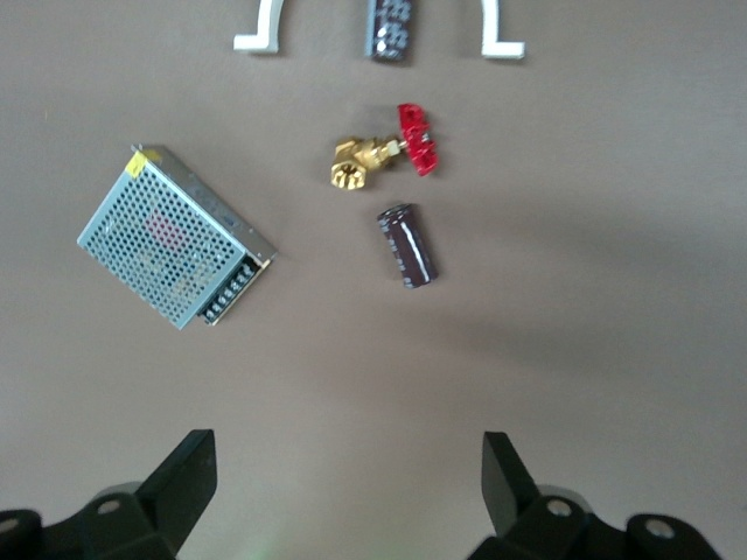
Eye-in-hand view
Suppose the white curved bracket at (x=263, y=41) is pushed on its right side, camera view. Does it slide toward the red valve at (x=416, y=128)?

No.

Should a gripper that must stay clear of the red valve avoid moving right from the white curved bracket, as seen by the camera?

Yes.

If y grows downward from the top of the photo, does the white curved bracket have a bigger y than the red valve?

No.

